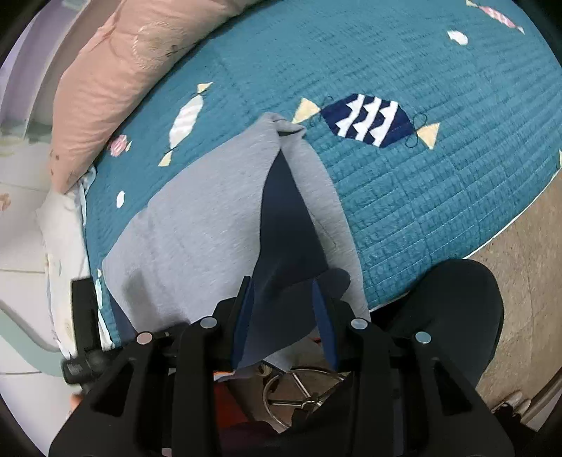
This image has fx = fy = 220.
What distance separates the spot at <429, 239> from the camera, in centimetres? 18.2
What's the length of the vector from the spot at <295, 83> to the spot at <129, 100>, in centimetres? 39.5
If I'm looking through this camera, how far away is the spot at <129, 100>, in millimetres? 344
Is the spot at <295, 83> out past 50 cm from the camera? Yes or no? no
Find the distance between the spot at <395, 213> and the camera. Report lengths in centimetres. 19.7
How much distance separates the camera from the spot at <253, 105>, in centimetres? 26.7
